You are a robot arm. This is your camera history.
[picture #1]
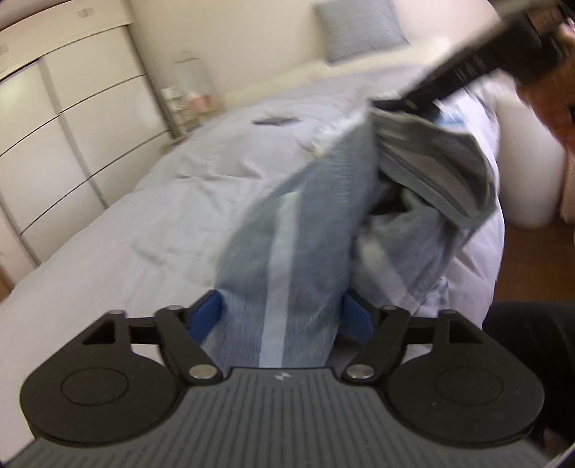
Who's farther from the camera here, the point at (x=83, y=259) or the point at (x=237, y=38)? the point at (x=237, y=38)
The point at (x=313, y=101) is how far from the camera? 36.1 in
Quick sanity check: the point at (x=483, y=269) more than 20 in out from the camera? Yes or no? no
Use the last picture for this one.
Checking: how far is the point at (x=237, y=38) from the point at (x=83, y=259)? 61.0 in
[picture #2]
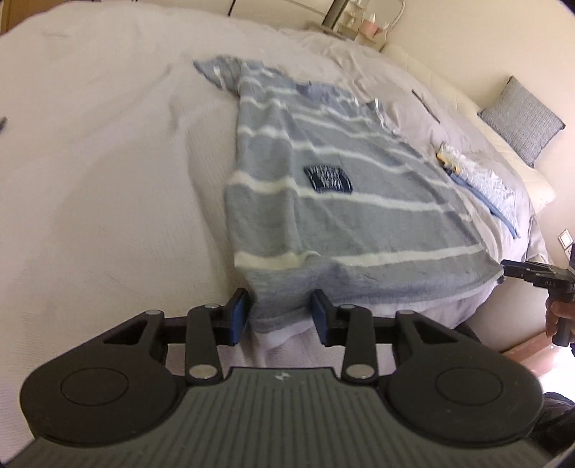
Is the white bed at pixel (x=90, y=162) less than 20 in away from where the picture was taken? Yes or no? yes
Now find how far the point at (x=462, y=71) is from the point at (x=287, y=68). 56.8 in
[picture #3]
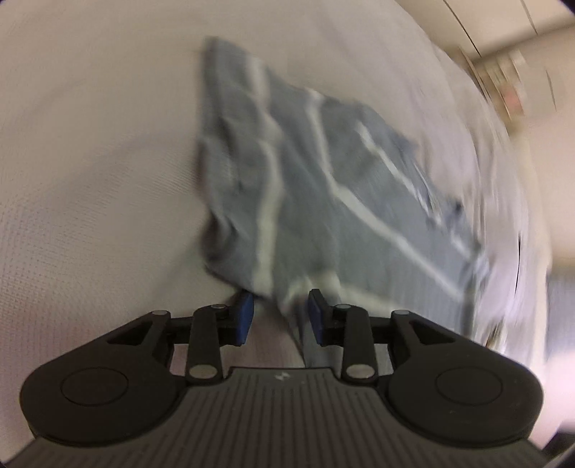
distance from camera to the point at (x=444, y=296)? 12.6 in
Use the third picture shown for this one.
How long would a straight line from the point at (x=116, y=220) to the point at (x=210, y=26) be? 6.3 in
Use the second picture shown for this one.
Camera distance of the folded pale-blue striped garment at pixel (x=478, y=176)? 24.5 in
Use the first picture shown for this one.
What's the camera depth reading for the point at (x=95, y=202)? 54.4 in
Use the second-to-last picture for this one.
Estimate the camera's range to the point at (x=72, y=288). 4.9 in
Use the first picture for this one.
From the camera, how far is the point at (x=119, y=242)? 26.1 in
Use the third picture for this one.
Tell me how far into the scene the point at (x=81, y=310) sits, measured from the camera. 3.6 in
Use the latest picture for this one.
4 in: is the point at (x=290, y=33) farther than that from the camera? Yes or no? yes
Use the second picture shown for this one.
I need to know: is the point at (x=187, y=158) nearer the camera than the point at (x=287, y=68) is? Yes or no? yes
